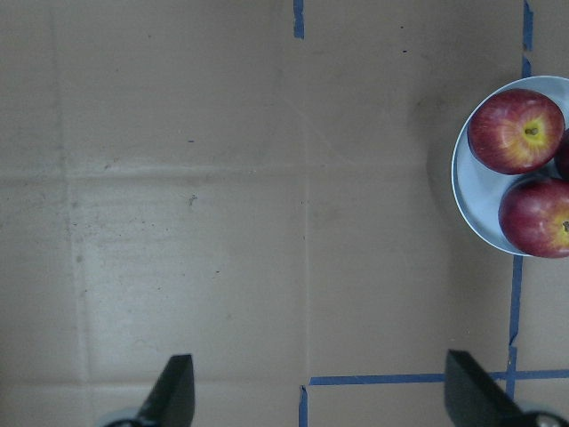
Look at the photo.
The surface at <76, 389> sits 45.8 centimetres from the camera.
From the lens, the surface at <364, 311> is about 45.3 centimetres away.
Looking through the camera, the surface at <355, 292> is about 45.0 centimetres away.
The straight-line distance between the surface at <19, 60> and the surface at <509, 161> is 48.9 centimetres.
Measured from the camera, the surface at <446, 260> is 44.8 centimetres away.
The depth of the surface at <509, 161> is 37.2 centimetres.
